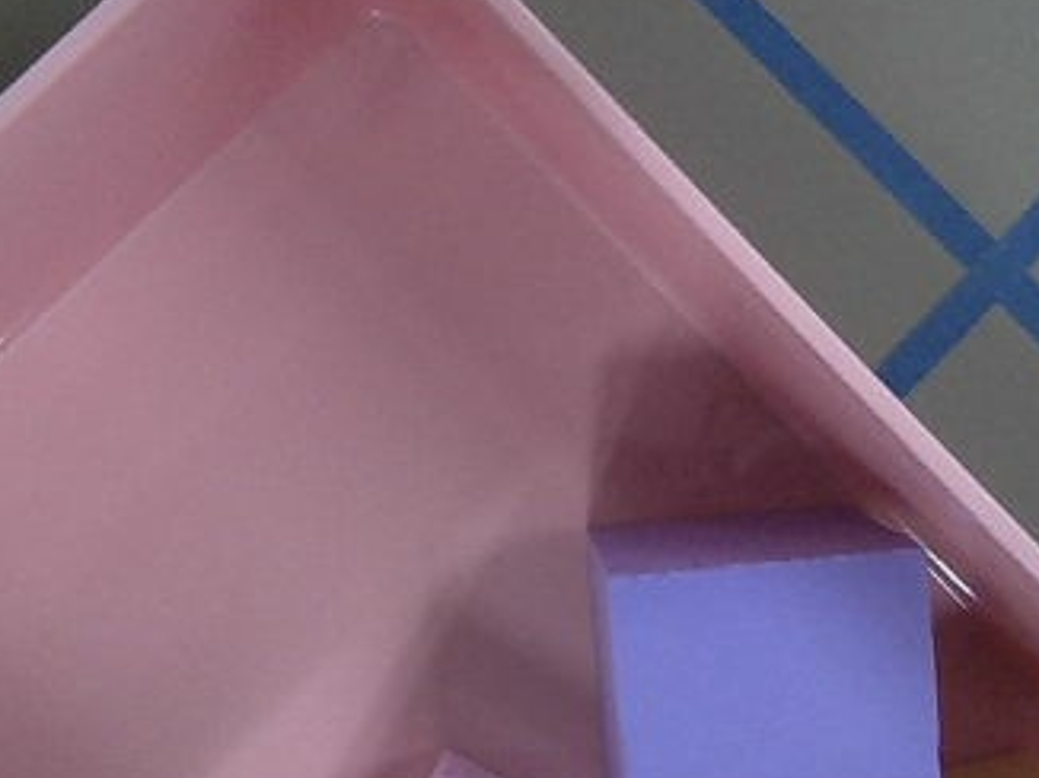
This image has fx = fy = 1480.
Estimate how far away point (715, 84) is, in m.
0.345
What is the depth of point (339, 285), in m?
0.333
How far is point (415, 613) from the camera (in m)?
0.331
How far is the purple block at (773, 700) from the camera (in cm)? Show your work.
Physical span ≈ 6.3 cm
Edge pixels: (610, 716), (930, 685)
Apparent span = √((930 − 610)² + (716 − 685)²) = 321 px
Distance = focal length × physical span ÷ apparent span = 1480 × 6.3 ÷ 321 = 29.0 cm
